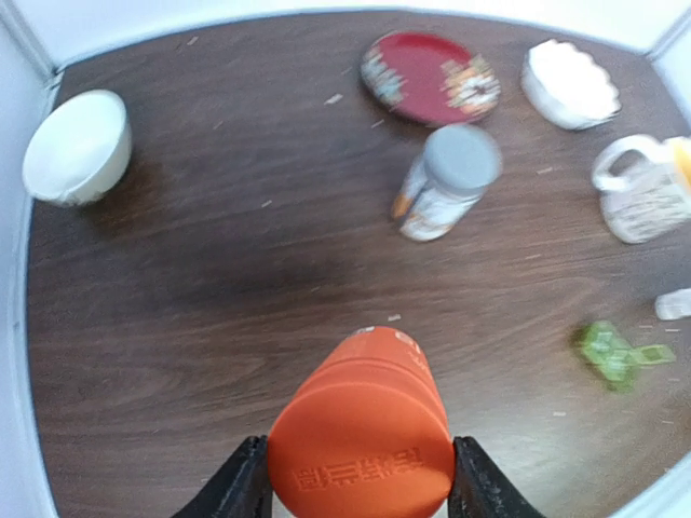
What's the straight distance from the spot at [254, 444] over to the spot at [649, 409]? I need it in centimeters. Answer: 45.7 cm
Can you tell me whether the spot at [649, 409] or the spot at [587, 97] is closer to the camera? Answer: the spot at [649, 409]
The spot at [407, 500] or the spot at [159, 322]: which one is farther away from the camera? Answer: the spot at [159, 322]
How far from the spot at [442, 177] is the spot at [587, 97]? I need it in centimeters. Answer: 36.8 cm
